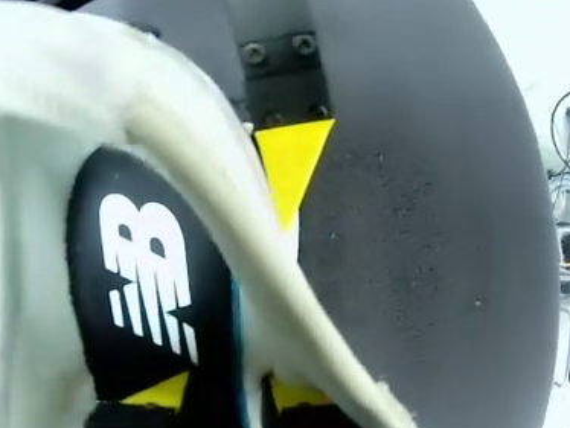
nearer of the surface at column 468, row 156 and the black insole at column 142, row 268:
black insole at column 142, row 268
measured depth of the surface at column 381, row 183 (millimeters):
129
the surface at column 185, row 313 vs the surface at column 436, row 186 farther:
surface at column 436, row 186
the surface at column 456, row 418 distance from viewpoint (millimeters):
118
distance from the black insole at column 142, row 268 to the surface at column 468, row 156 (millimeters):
142
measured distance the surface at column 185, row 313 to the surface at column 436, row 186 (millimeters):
112
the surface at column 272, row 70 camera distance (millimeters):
73
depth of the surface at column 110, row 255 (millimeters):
92
